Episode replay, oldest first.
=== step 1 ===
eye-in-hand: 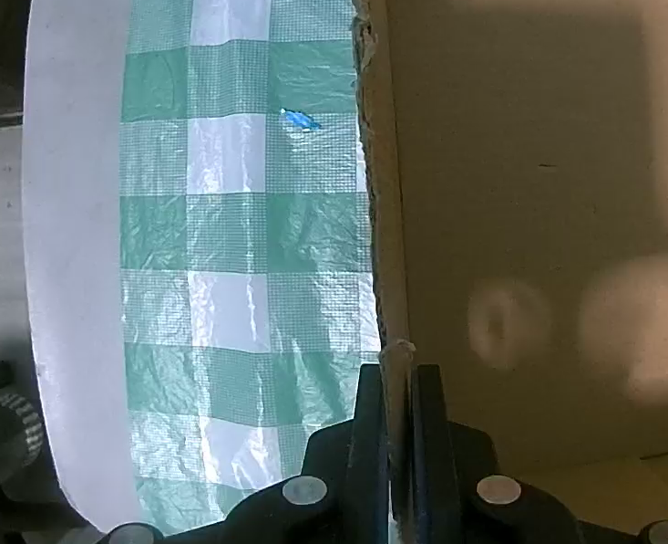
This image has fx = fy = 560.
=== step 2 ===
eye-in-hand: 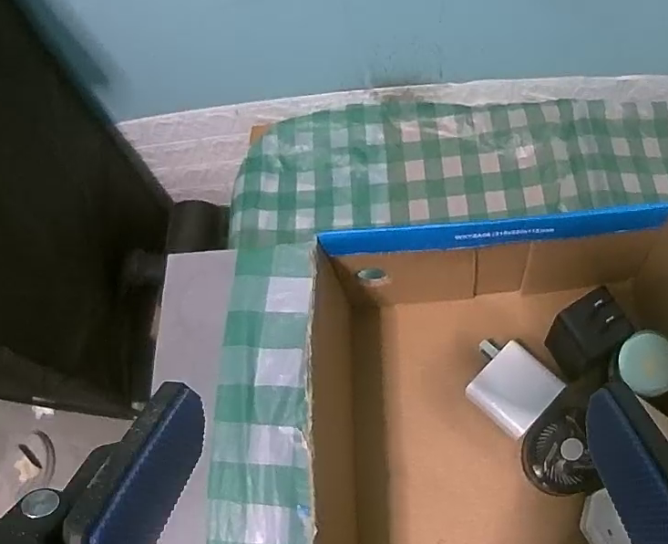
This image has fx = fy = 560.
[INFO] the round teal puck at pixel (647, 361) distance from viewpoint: 30.0 centimeters
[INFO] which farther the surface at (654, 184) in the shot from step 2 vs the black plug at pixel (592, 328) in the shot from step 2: the surface at (654, 184) in the shot from step 2
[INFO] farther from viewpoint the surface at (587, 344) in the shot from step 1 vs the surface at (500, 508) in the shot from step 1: the surface at (587, 344) in the shot from step 1
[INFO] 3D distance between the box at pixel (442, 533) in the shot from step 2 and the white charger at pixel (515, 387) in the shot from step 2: 11.1 centimeters
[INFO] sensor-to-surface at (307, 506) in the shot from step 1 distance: 7.8 centimeters
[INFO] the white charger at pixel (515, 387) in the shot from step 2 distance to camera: 34.8 centimeters
